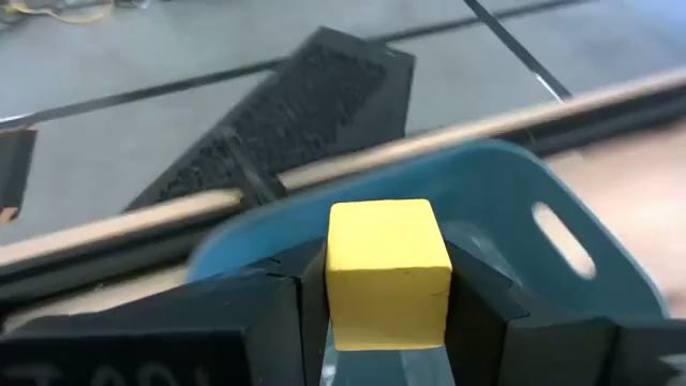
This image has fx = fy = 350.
In reality, the yellow block @ 389,267 is 3 centimetres wide.
The yellow block @ 389,267 appears at a camera distance of 8 centimetres.
Based on the photo, the length of the yellow block @ 389,267 is estimated at 4 centimetres.
